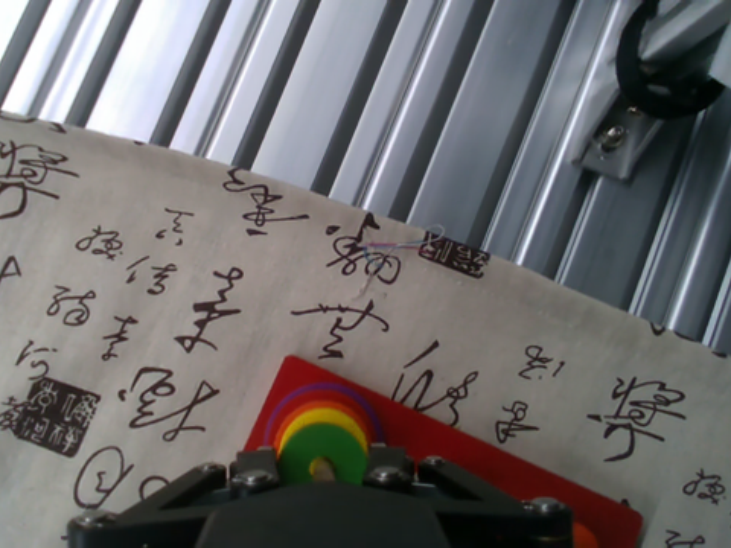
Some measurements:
Question: How far is the spot at (619, 396) away from the spot at (398, 172) in centimeters? Use a full sentence.
Answer: The spot at (619, 396) and the spot at (398, 172) sit about 14.9 cm from each other.

Question: Could you estimate how far the spot at (238, 64) is from the camera in centimeters? Use a full sentence.
Answer: The camera is separated from the spot at (238, 64) by 33.2 cm.

Question: Find the depth of the spot at (439, 149). (Unit: centimeters) Use a full sentence.
Answer: Along the camera's viewing axis, the spot at (439, 149) is 33.8 cm out.

